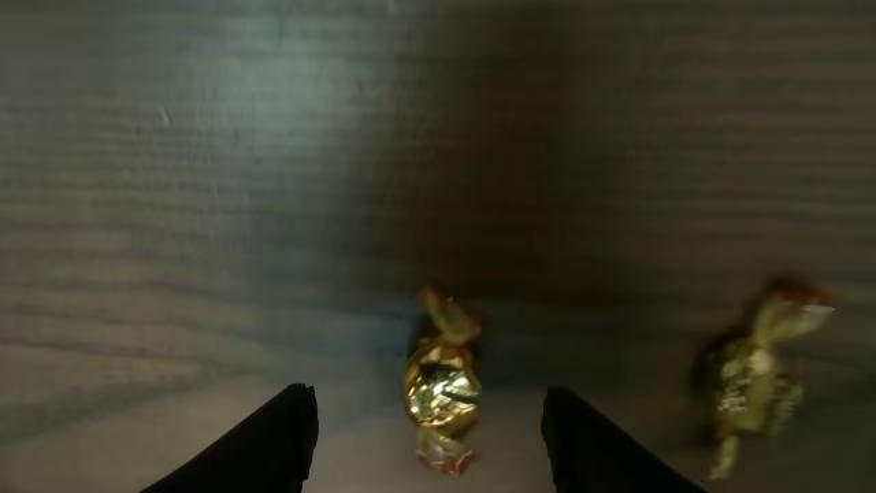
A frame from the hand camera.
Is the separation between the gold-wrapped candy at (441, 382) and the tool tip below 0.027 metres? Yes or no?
yes

